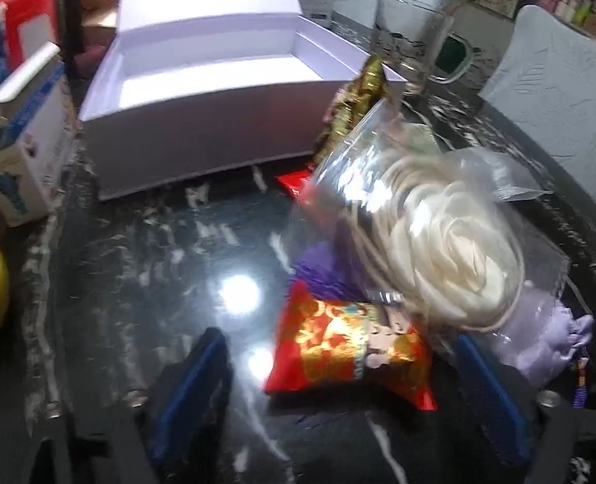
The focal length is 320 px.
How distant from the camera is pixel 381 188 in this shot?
0.12m

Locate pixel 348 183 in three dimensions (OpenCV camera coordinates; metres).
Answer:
(0.018, -0.021, 0.115)

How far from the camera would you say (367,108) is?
0.16m

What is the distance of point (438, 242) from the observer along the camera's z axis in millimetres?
108

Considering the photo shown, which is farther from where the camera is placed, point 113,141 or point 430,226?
point 113,141

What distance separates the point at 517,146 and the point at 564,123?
1.014 feet

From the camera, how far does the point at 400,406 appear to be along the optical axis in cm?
11.9

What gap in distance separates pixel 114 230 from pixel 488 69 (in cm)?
217.8

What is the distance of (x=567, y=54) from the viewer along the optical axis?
38.8cm

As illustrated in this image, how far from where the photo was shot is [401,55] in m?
0.28

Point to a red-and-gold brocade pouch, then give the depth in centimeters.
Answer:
(351,350), 10.4 centimeters

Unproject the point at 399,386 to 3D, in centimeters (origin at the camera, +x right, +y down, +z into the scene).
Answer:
(3.6, 5.3, 10.4)

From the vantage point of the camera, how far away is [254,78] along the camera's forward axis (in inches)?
11.87

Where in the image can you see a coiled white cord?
[444,256]

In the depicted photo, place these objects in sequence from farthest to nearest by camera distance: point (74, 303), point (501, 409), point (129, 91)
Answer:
point (129, 91) > point (74, 303) > point (501, 409)

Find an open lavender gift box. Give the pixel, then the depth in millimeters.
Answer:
(215,98), 164 millimeters

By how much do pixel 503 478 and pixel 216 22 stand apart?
45.0 cm

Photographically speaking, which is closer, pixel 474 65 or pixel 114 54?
pixel 114 54

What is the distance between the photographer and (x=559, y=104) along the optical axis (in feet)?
1.39

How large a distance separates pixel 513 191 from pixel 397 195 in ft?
0.35
